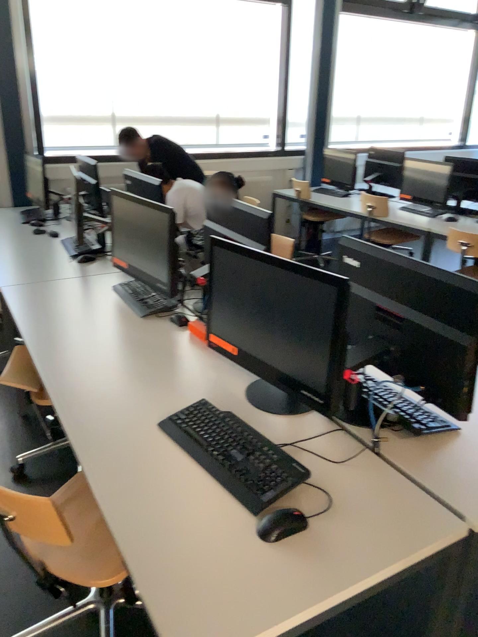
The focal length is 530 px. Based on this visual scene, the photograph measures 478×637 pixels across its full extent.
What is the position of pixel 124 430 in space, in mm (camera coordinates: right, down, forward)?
(-322, 337, 1500)

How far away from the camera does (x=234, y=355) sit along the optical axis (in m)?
1.89

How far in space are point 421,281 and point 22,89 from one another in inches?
162

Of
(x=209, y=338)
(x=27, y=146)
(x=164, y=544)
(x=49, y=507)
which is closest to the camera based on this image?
(x=164, y=544)

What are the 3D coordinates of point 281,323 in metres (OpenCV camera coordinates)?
(0.12, 0.03, 1.52)

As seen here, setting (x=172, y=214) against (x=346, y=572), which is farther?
(x=172, y=214)

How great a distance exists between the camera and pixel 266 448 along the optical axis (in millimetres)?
1388

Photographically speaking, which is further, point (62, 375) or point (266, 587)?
point (62, 375)

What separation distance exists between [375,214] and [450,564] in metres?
3.79

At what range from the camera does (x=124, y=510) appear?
120 cm

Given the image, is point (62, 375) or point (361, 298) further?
point (62, 375)

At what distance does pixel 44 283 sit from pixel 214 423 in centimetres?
156

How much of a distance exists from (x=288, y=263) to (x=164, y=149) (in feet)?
11.0

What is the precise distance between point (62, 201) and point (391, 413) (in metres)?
3.26

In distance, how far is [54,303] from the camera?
7.91 feet

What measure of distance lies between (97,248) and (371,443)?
224cm

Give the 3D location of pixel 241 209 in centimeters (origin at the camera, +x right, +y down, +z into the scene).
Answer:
(2, -45, 235)

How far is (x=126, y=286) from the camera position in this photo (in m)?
2.64

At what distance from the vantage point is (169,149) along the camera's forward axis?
14.9 feet

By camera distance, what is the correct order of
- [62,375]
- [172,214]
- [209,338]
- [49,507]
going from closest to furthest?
[49,507], [62,375], [209,338], [172,214]

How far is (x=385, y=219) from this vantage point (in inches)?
179

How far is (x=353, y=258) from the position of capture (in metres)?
1.70

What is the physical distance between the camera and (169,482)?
4.25 ft
